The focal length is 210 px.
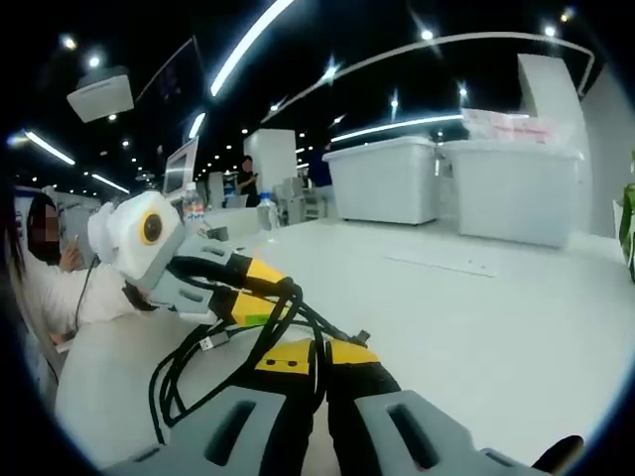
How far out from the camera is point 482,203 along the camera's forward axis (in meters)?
0.409

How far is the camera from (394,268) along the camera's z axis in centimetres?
33.3

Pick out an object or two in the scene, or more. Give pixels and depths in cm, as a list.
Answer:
- loose connector [206,343]: 16.3 cm

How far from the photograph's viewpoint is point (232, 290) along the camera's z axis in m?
0.158

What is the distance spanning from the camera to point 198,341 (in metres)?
0.162

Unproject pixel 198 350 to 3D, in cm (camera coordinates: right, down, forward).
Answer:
(-12.7, 11.1, 15.7)

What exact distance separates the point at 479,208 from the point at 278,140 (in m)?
5.093

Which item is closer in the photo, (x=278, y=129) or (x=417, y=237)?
(x=417, y=237)

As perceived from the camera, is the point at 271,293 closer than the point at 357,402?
No

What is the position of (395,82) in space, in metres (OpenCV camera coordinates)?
(1.238, -2.837, 2.885)

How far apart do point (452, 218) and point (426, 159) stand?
0.290m

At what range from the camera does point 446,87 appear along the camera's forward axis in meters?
2.677

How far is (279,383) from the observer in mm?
61

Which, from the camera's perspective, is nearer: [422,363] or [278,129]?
[422,363]

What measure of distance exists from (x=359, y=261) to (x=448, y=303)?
19.6 centimetres

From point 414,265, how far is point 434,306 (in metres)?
0.134

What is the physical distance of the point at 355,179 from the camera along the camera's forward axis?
2.407 ft

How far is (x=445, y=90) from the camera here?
2.788 m
